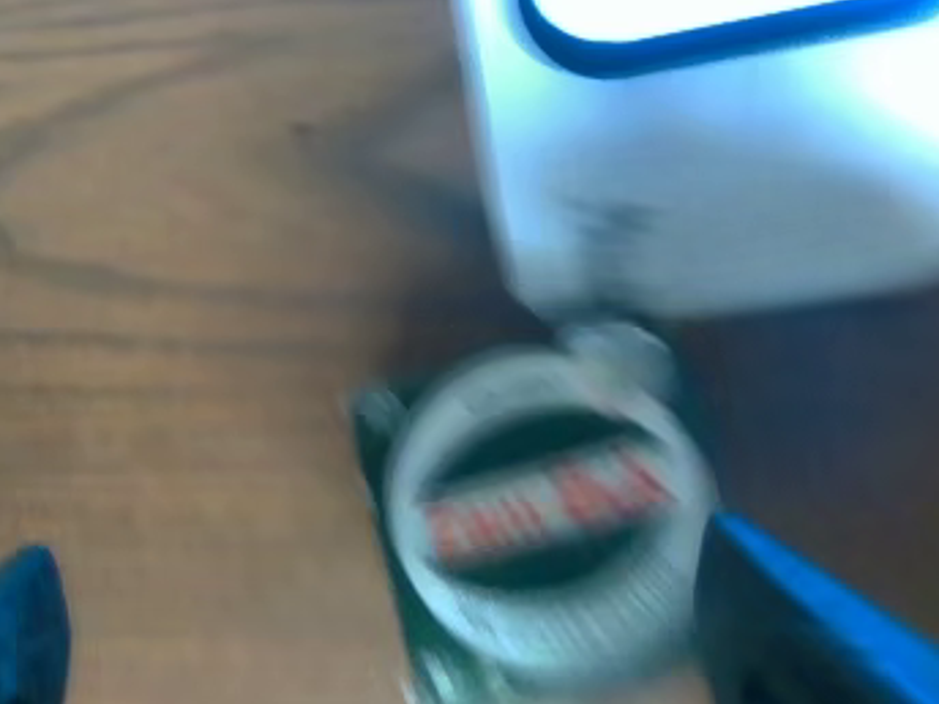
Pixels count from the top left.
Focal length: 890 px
Check whether the green packet located at (539, 481) sits less than 6 centimeters away from the jaw tips. Yes or no?
Answer:
no
